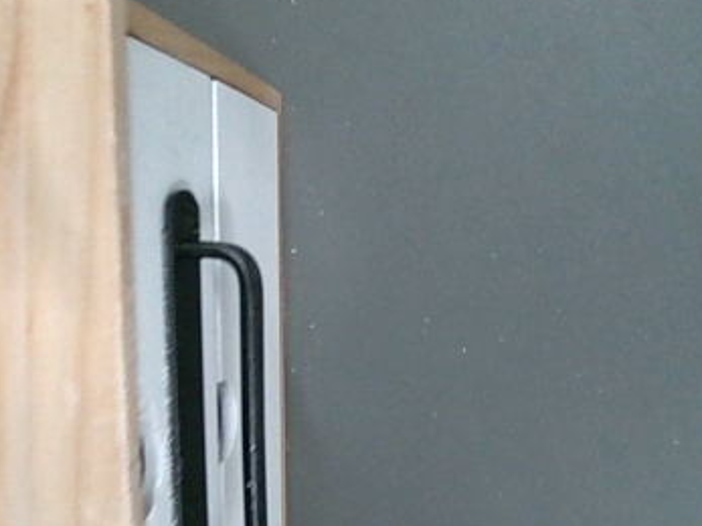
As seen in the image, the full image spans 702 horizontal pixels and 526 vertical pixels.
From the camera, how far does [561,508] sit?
46.4 cm

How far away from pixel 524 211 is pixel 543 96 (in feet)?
0.22

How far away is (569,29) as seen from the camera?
0.45 meters

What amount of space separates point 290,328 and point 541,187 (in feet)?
0.57

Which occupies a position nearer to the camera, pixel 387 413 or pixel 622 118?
pixel 622 118

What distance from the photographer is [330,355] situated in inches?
19.18

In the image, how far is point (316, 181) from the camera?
1.593 feet

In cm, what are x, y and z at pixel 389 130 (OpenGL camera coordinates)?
(2.4, 7.8, -47.6)

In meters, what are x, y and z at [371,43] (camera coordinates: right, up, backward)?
(0.013, 0.127, -0.476)

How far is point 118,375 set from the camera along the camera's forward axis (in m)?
0.28

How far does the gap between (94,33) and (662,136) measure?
1.026ft

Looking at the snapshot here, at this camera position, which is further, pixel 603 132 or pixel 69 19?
pixel 603 132

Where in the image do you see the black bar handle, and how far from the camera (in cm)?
(229, 444), 36.4 cm

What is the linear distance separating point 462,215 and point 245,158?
0.436ft

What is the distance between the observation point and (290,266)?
0.49m

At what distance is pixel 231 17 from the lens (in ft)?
1.61

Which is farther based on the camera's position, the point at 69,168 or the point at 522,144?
the point at 522,144

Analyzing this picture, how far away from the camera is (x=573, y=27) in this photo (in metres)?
0.45
